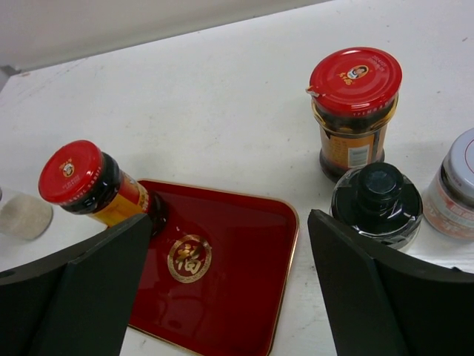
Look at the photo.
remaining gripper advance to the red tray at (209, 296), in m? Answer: 0.024
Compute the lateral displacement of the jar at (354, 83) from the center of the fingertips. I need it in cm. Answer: 9.1 to the right
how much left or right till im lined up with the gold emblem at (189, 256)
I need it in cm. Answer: 5.1 to the left
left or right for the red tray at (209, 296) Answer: left
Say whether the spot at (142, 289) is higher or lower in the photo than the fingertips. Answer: lower
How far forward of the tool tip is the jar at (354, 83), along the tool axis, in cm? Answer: 11.1
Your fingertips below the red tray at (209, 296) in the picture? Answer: no
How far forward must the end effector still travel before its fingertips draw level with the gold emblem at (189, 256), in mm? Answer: 69
